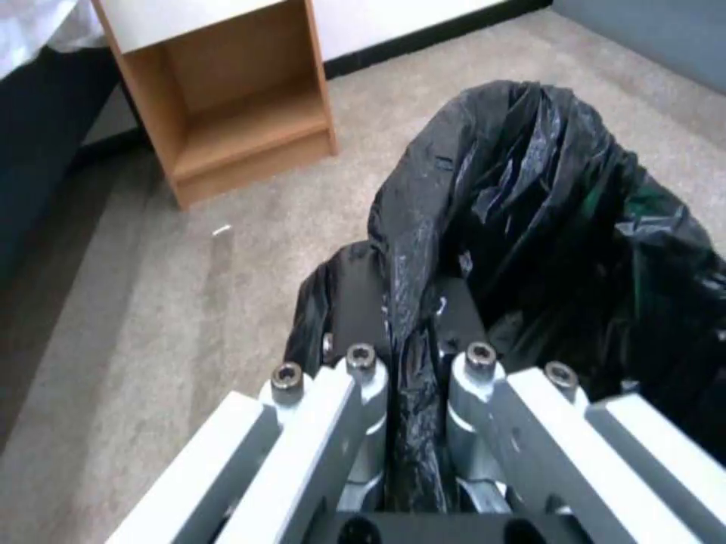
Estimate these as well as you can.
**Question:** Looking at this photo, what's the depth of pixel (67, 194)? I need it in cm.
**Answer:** About 106.4 centimeters from the camera.

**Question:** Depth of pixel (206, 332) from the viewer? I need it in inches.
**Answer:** About 25.4 inches.

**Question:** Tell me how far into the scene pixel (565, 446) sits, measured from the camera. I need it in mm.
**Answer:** Around 65 millimeters.

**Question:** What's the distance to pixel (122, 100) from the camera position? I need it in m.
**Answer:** Approximately 1.130 meters.

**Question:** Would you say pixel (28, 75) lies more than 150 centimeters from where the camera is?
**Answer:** no

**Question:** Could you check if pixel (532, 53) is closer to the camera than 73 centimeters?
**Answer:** no

